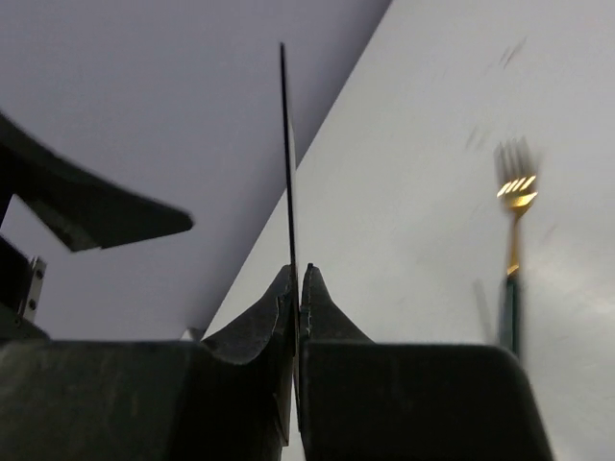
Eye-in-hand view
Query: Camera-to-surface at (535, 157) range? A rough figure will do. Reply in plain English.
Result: The distance between the camera and the surface at (535, 157) comes out to 29 cm.
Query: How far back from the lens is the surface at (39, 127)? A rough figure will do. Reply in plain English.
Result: From the lens, the surface at (39, 127) is about 45 cm away.
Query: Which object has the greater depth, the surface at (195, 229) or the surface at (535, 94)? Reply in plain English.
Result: Checking the surface at (195, 229) against the surface at (535, 94), the farther from the camera turns out to be the surface at (195, 229).
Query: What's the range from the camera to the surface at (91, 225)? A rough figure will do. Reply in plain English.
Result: From the lens, the surface at (91, 225) is about 21 cm away.
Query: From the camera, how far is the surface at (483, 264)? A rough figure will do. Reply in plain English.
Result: From the lens, the surface at (483, 264) is about 30 cm away.
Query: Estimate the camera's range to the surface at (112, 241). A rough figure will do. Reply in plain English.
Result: By my estimate, the surface at (112, 241) is 22 cm from the camera.
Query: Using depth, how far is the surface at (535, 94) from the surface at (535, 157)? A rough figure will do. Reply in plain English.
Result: The Euclidean distance from the surface at (535, 94) to the surface at (535, 157) measures 6 cm.
